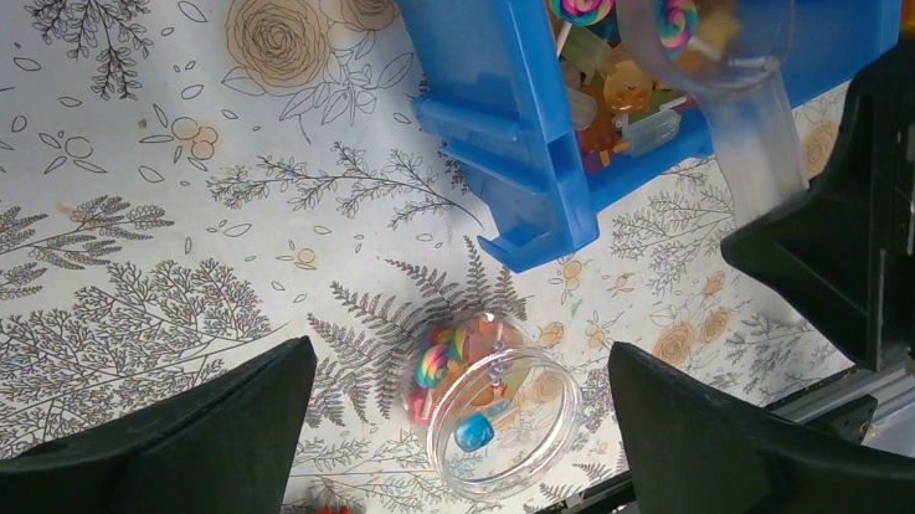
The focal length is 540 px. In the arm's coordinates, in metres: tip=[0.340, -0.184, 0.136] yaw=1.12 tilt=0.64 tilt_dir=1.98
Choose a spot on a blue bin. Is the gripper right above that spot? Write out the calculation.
Blue bin: at (494, 107)
Where the gripper would land: (344, 233)
Offset right in the picture ~ 0.032 m
Offset up in the picture ~ 0.062 m
Picture right, in the arm's axes = (cos(yaw), sin(yaw)) = (cos(1.12), sin(1.12)) = (0.436, 0.900)
Picture up, in the arm's axes = (-sin(yaw), cos(yaw)) = (-0.900, 0.436)
Move = offset right * picture right + offset up * picture up = 0.032 * (0.436, 0.900) + 0.062 * (-0.900, 0.436) = (-0.042, 0.056) m
New position = tip + move = (0.340, -0.184) + (-0.042, 0.056) = (0.298, -0.128) m
Length of the move = sqrt((-0.042)**2 + 0.056**2) = 0.070 m
Lined up (within 0.02 m)? 0.070 >= 0.02, so no
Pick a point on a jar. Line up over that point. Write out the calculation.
Jar: at (491, 391)
Where the gripper would land: (344, 233)
Offset right in the picture ~ 0.062 m
Offset up in the picture ~ -0.084 m
Picture right, in the arm's axes = (cos(yaw), sin(yaw)) = (cos(1.12), sin(1.12)) = (0.436, 0.900)
Picture up, in the arm's axes = (-sin(yaw), cos(yaw)) = (-0.900, 0.436)
Move = offset right * picture right + offset up * picture up = 0.062 * (0.436, 0.900) + (-0.084) * (-0.900, 0.436) = (0.103, 0.019) m
New position = tip + move = (0.340, -0.184) + (0.103, 0.019) = (0.443, -0.165) m
Length of the move = sqrt(0.103**2 + 0.019**2) = 0.105 m
Lined up before moving (within 0.02 m)? 0.105 >= 0.02, so no
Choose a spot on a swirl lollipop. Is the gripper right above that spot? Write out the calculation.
Swirl lollipop: at (684, 13)
Where the gripper would land: (344, 233)
Offset right in the picture ~ 0.132 m
Offset up in the picture ~ 0.095 m
Picture right, in the arm's axes = (cos(yaw), sin(yaw)) = (cos(1.12), sin(1.12)) = (0.436, 0.900)
Picture up, in the arm's axes = (-sin(yaw), cos(yaw)) = (-0.900, 0.436)
Move = offset right * picture right + offset up * picture up = 0.132 * (0.436, 0.900) + 0.095 * (-0.900, 0.436) = (-0.028, 0.160) m
New position = tip + move = (0.340, -0.184) + (-0.028, 0.160) = (0.312, -0.024) m
Length of the move = sqrt((-0.028)**2 + 0.160**2) = 0.162 m
Lined up (within 0.02 m)? 0.162 >= 0.02, so no
